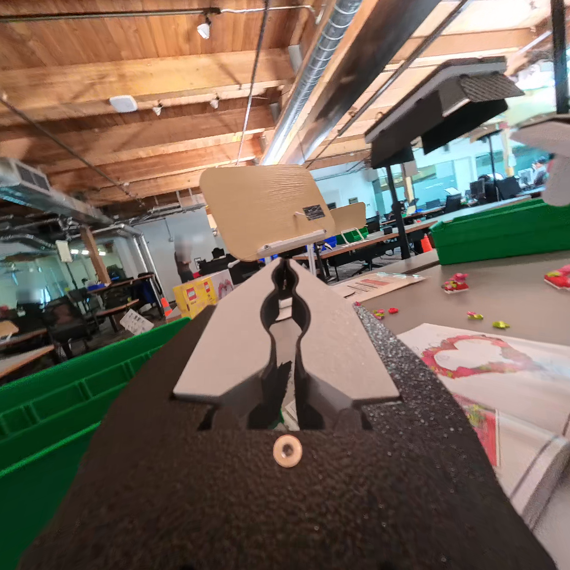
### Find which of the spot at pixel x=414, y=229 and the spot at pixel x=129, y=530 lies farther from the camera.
The spot at pixel x=414, y=229.

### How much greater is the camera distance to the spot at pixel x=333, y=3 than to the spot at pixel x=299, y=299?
About 187.7 cm.

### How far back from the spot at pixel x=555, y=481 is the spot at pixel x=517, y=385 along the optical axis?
About 6.3 cm.

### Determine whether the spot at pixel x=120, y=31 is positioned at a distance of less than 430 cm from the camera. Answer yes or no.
Yes.

